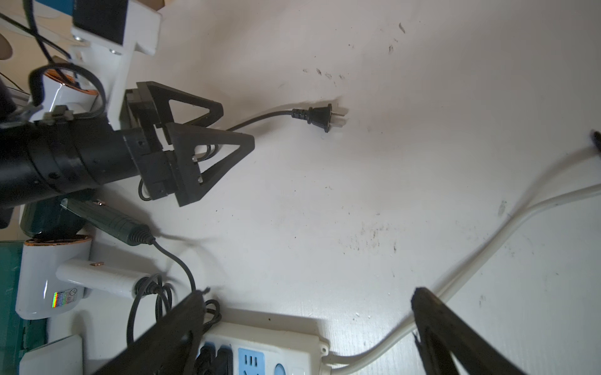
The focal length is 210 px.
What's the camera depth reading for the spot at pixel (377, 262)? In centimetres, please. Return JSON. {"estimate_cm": 21.3}
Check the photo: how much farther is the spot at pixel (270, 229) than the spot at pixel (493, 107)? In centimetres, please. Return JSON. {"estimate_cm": 6.7}
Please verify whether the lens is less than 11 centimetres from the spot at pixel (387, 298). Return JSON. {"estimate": false}
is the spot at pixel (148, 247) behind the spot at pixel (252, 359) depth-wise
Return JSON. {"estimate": true}
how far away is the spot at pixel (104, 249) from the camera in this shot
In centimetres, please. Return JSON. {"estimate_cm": 36.9}
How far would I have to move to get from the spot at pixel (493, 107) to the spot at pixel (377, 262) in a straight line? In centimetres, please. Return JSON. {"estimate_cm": 17.2}
